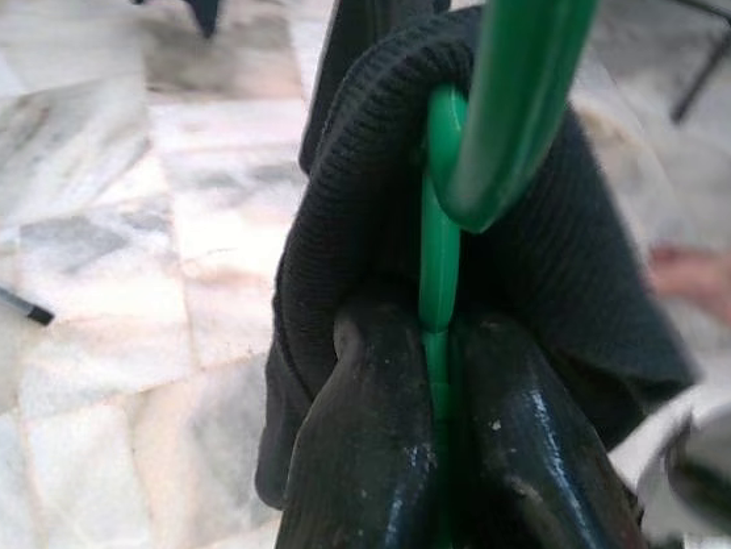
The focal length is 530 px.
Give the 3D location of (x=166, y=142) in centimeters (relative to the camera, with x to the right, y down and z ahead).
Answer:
(-37.6, -24.7, 100.6)

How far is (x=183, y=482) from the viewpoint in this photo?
0.76m

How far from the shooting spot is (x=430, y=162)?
0.07m

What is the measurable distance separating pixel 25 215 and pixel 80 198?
9.5 cm

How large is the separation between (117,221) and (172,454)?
1.375 ft

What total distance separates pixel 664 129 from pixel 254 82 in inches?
32.16

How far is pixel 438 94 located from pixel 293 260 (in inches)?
1.59

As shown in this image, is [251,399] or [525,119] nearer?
[525,119]

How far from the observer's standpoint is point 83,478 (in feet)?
2.49

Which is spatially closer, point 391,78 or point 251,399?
point 391,78

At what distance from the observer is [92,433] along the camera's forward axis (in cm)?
78.5

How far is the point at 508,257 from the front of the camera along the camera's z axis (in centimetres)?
8.1

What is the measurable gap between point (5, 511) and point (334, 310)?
87.7 centimetres

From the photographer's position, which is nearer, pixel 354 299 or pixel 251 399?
pixel 354 299

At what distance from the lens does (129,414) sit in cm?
79.7

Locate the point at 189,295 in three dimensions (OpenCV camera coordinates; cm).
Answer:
(-29.0, 3.6, 87.7)

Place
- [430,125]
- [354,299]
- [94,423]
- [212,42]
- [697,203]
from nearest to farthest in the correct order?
[430,125], [354,299], [94,423], [697,203], [212,42]

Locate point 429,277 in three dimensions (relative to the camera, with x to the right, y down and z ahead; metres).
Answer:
(0.009, 0.000, 0.077)

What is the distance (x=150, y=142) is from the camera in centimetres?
100.6

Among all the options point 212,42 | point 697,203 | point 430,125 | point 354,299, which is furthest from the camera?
point 212,42

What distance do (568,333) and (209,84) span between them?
111.2 cm

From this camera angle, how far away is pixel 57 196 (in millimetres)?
958

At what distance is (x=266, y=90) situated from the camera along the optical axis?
3.473ft
